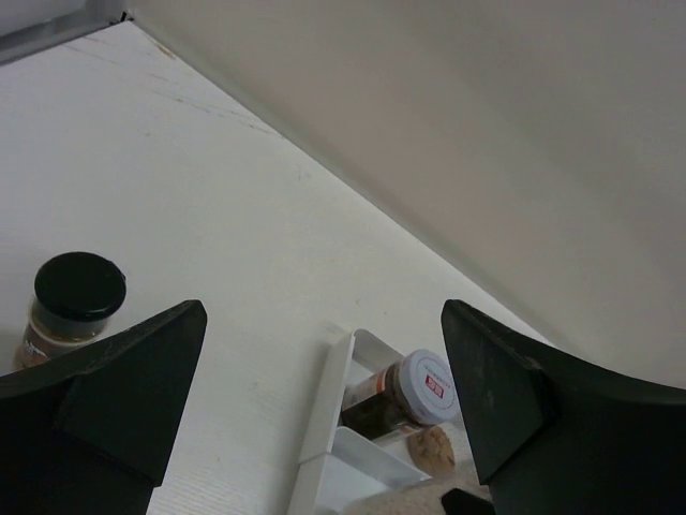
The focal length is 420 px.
The estimated depth of the black-capped bottle near x=70, y=306 from the camera is 20.0 centimeters.
Measured from the camera, the point at x=543, y=371 is 8.1 centimeters away.
The estimated depth of the point at x=400, y=254 from the camera is 62.3 centimeters.
Behind the point at x=198, y=223, at a greater camera distance, sits the point at x=369, y=57, by 13.6 centimeters.
